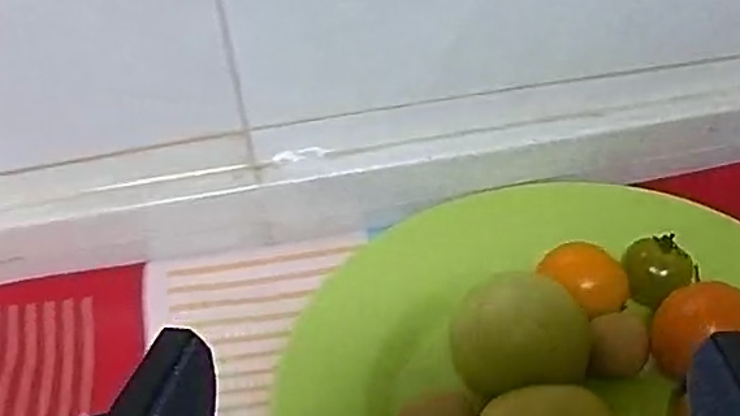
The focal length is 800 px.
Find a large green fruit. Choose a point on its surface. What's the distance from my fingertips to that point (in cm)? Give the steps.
Where the fingertips would meet: at (449, 341), depth: about 13.1 cm
Large green fruit: at (522, 326), depth: about 26.1 cm
Forward = object depth - fingertip depth = 26.1 - 13.1 = 13.0 cm
Right of the fingertips: about 2.4 cm
Down from the fingertips: about 3.0 cm
Distance = sqrt(forward^2 + right^2 + down^2) = sqrt(13.0^2 + 2.4^2 + 3.0^2) = 13.6 cm
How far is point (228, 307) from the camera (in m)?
0.324
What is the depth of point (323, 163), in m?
0.348
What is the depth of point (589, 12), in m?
0.341
